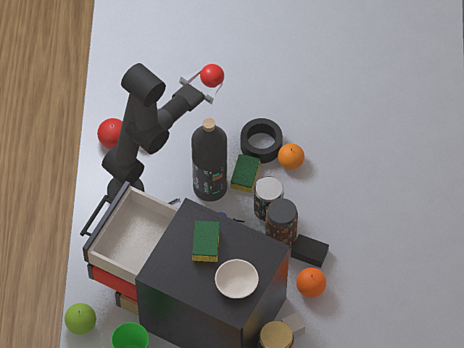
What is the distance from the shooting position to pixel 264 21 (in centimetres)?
479.2

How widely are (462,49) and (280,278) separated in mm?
937

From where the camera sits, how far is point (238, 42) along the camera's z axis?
475.8 cm

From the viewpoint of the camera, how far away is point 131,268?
4212 millimetres

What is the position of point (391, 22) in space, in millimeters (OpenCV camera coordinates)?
(430, -410, 4791)

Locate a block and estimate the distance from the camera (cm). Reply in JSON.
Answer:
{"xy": [295, 324], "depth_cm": 429.6}

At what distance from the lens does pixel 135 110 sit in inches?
165.65

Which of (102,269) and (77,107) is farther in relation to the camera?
(77,107)

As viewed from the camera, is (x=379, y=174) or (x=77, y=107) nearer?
(x=379, y=174)

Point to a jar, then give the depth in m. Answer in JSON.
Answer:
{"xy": [282, 221], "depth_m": 4.325}

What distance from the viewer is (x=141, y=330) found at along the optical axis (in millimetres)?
4249

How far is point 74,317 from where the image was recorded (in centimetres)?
427.7

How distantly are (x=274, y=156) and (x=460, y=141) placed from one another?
487 millimetres

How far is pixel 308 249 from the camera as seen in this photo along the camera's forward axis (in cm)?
441.0

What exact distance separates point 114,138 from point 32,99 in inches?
37.53

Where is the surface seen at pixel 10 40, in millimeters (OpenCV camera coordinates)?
(-691, -417, 5535)

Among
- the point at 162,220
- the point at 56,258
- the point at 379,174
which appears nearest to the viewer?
the point at 162,220

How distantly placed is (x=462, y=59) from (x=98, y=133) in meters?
0.993

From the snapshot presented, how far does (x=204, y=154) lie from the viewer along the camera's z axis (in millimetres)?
4312
